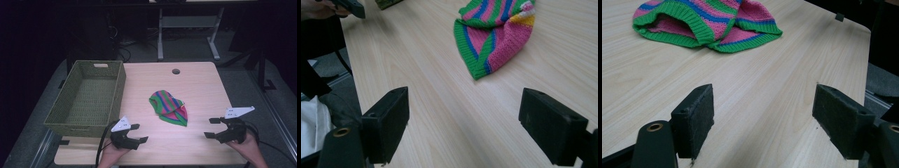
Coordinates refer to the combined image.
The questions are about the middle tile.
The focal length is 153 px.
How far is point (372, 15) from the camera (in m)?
0.383
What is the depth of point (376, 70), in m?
0.265
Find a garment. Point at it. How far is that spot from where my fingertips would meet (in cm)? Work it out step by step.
Where the fingertips would meet: pixel (461, 92), depth ≈ 11.2 cm
Garment: pixel (497, 33), depth ≈ 22.5 cm
Ahead = object depth - fingertip depth = 22.5 - 11.2 = 11.3 cm
Right of the fingertips ≈ 6.3 cm
Down from the fingertips ≈ -8.2 cm
Total distance = √(ahead² + right² + down²) = √(11.3² + 6.3² + (-8.2)²) = 15.3 cm
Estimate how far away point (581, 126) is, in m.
0.062
